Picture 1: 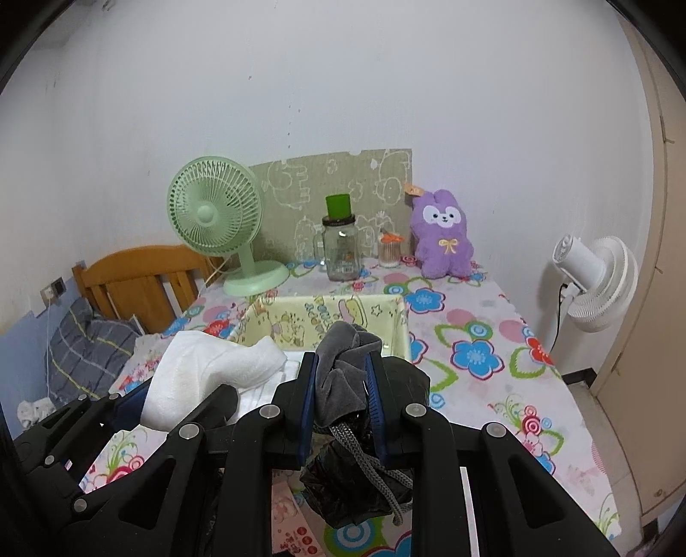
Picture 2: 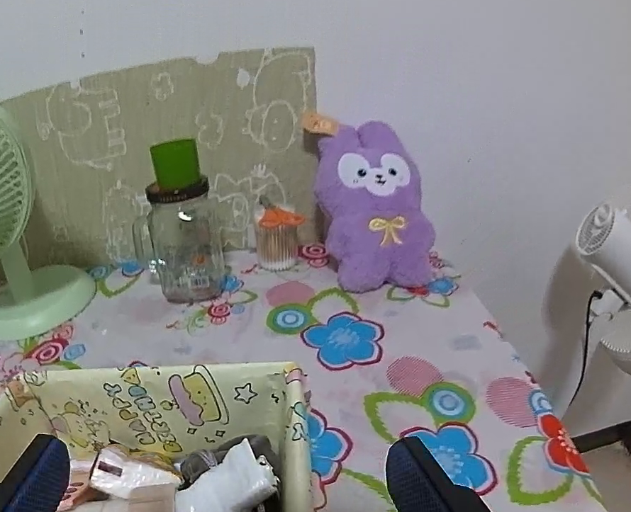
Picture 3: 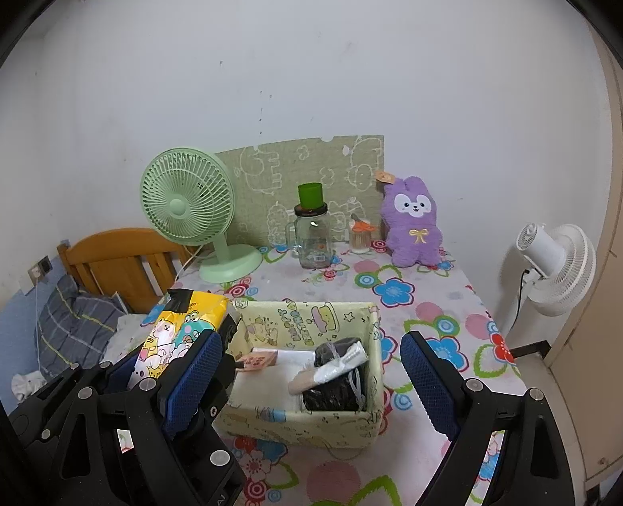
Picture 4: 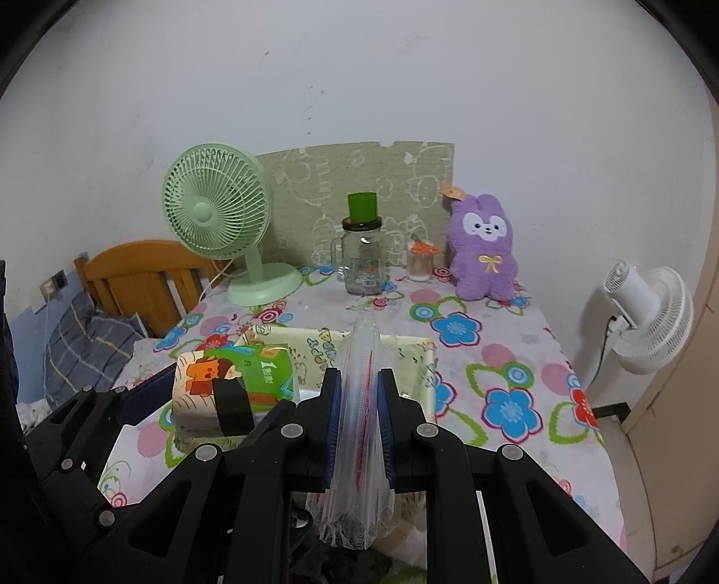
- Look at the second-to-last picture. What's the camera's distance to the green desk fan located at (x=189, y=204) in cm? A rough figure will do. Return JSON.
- {"result_cm": 42}
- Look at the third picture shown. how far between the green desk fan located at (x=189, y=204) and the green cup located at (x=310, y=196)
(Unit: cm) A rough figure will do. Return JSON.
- {"result_cm": 24}
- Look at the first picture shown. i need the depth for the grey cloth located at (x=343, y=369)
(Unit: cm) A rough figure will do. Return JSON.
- {"result_cm": 11}
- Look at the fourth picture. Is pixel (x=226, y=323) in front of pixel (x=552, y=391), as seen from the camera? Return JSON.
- {"result": false}
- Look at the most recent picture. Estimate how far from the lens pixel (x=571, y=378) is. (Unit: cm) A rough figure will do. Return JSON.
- {"result_cm": 29}
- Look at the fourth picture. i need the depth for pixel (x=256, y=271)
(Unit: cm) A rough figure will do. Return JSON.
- {"result_cm": 55}
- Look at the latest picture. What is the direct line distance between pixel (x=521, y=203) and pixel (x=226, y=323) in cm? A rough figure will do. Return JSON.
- {"result_cm": 66}
